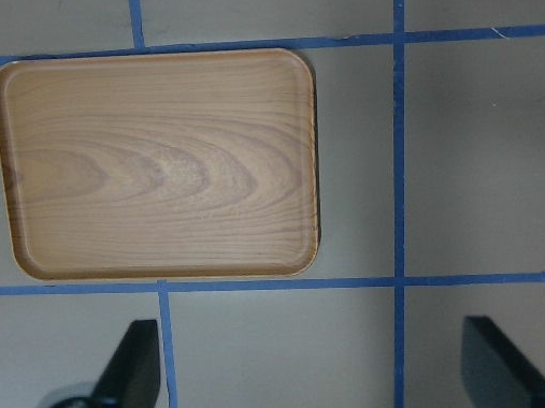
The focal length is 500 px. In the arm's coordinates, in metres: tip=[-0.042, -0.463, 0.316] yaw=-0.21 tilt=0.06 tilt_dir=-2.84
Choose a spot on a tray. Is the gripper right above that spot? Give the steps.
Tray: pixel (152, 165)
Going straight down, the gripper lands at: (299, 163)
Gap right in the image ~ -0.146 m
Gap up in the image ~ 0.001 m
Image right, in the arm's axes = (cos(yaw), sin(yaw)) = (cos(-0.21), sin(-0.21)) = (0.978, -0.208)
Image up, in the arm's axes = (-sin(yaw), cos(yaw)) = (0.208, 0.978)
Move = gap right * image right + gap up * image up = -0.146 * (0.978, -0.208) + 0.001 * (0.208, 0.978) = (-0.143, 0.031) m
Target = tip + move = (-0.042, -0.463) + (-0.143, 0.031) = (-0.185, -0.432) m
Distance to move = sqrt((-0.143)**2 + 0.031**2) = 0.146 m
Lined up (within 0.02 m)? 0.146 >= 0.02, so no
